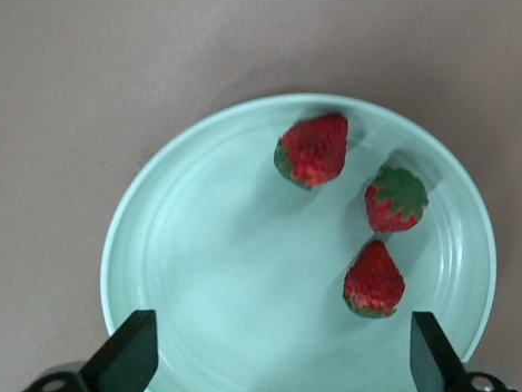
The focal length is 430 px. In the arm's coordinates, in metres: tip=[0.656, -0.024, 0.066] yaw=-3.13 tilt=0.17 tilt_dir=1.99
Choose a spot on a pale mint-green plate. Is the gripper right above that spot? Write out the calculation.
Pale mint-green plate: at (238, 255)
Where the gripper would land: (285, 242)
Gap right in the image ≈ -0.025 m
Gap up in the image ≈ -0.007 m
Image right, in the arm's axes = (cos(yaw), sin(yaw)) = (cos(-3.13), sin(-3.13)) = (-1.000, -0.012)
Image up, in the arm's axes = (-sin(yaw), cos(yaw)) = (0.012, -1.000)
Move = gap right * image right + gap up * image up = -0.025 * (-1.000, -0.012) + (-0.007) * (0.012, -1.000) = (0.025, 0.007) m
Target = tip + move = (0.656, -0.024) + (0.025, 0.007) = (0.681, -0.017) m
Length of the move = sqrt(0.025^2 + 0.007^2) = 0.026 m
Lined up (within 0.02 m)? 0.026 >= 0.02, so no
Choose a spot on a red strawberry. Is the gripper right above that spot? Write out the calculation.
Red strawberry: at (311, 152)
Where the gripper would land: (285, 242)
Gap right in the image ≈ 0.014 m
Gap up in the image ≈ 0.054 m
Image right, in the arm's axes = (cos(yaw), sin(yaw)) = (cos(-3.13), sin(-3.13)) = (-1.000, -0.012)
Image up, in the arm's axes = (-sin(yaw), cos(yaw)) = (0.012, -1.000)
Move = gap right * image right + gap up * image up = 0.014 * (-1.000, -0.012) + 0.054 * (0.012, -1.000) = (-0.013, -0.054) m
Target = tip + move = (0.656, -0.024) + (-0.013, -0.054) = (0.643, -0.078) m
Length of the move = sqrt((-0.013)^2 + (-0.054)^2) = 0.056 m
Lined up (within 0.02 m)? 0.056 >= 0.02, so no
